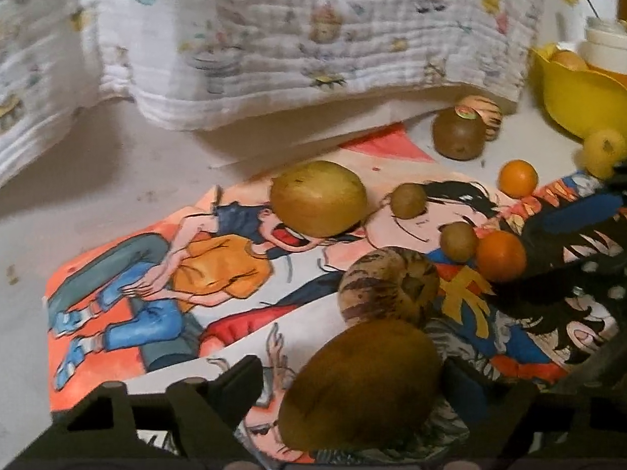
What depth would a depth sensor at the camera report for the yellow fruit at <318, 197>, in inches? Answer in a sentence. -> The yellow fruit at <318, 197> appears at a camera distance of 9.6 inches.
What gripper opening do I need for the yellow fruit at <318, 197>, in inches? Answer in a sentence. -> The breadth of the yellow fruit at <318, 197> is about 2.5 inches.
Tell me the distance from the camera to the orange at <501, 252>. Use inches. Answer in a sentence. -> Along the camera's viewing axis, the orange at <501, 252> is 8.4 inches out.
